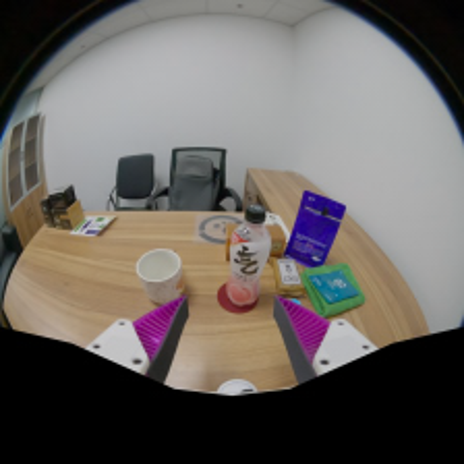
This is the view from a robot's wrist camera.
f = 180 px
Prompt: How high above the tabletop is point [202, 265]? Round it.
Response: 0.00 m

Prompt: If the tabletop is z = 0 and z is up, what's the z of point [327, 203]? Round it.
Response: 0.18 m

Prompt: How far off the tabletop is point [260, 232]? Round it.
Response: 0.18 m

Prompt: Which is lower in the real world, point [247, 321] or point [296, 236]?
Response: point [247, 321]

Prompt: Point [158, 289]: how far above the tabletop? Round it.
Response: 0.07 m

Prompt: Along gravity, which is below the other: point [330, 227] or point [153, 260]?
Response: point [153, 260]

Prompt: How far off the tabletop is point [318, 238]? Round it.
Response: 0.09 m

